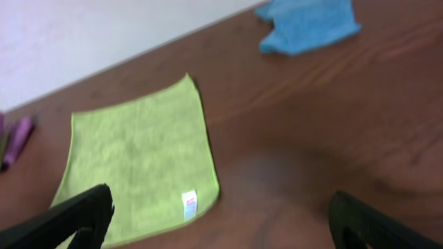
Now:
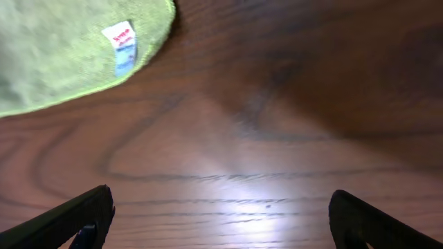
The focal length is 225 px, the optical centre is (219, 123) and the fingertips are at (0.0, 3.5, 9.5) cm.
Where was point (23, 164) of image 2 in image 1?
out of view
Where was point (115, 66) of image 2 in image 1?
[183, 214]
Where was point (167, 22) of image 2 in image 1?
[215, 193]
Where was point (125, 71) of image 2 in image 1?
[189, 217]
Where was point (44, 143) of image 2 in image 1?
out of view
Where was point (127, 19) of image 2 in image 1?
[194, 189]
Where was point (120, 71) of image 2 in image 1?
[186, 217]
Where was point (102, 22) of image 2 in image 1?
[180, 191]
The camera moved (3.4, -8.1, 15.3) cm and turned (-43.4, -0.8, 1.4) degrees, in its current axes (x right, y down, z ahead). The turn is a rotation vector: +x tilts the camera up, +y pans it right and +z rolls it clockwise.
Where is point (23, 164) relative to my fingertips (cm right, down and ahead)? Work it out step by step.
In image 1: out of view, so can't triangulate
Depth by eye: about 23.9 cm
Right of the camera: about -21.0 cm
Down from the camera: about 4.4 cm
Offset = (right, down, depth) - fingertips = (-21.0, 4.4, 23.9) - (0.0, 3.5, 9.5) = (-21.0, 0.9, 14.4) cm
Between the fingers? no
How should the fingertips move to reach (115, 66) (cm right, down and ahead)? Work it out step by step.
In image 1: (183, 214)
Lens distortion: small
Corrected for the turn = (183, 214) rotated by (43.4, 0.8, -1.4) degrees = (187, 36)
Shift in x = 187 - 115 = 72 px
Pixels from centre = 187 - 219 = -32 px
Depth = (focal length * move right - pixels from centre * move ahead) / shift = (225 * 3.4 - (-32) * 15.3) / 72 = (765 - (-489.6)) / 72 = 1254.6 / 72 = 17.4 cm
Right of the camera = (x - centre x) * depth / focal length = (115 - 219) * 17.4 / 225 = -8.0 cm
Down from the camera = (y - centre y) * depth / focal length = (66 - 123) * 17.4 / 225 = -4.4 cm
Offset = (right, down, depth) - fingertips = (-8.0, -4.4, 17.4) - (0.0, 3.5, 9.5) = (-8.0, -7.9, 7.9) cm
Between the fingers? no
